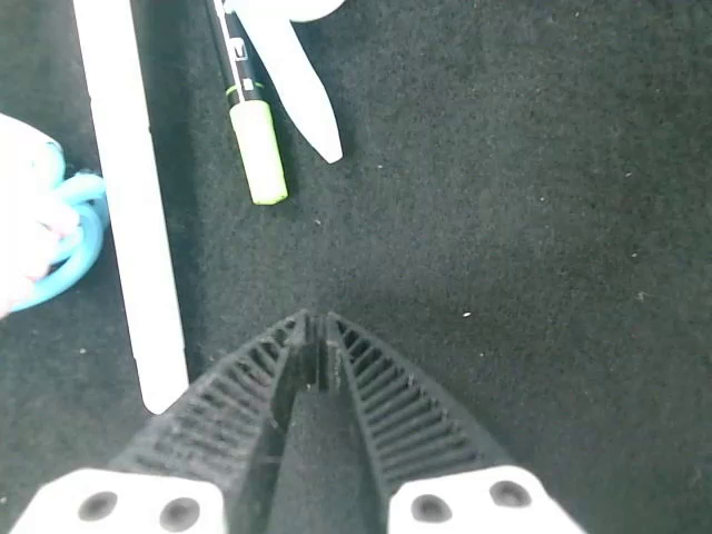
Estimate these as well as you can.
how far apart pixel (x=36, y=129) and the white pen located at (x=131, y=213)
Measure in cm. 4.2 cm
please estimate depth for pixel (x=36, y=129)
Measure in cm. 13.9 cm
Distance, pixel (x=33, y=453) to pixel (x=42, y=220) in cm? 6.3 cm
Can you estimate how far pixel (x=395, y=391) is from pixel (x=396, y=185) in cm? 6.1 cm
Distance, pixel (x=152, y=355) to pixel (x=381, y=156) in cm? 8.0 cm
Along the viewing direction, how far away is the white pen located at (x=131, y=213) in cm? 12.7 cm
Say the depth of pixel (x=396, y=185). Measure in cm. 14.0 cm
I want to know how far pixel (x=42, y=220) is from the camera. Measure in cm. 13.0 cm
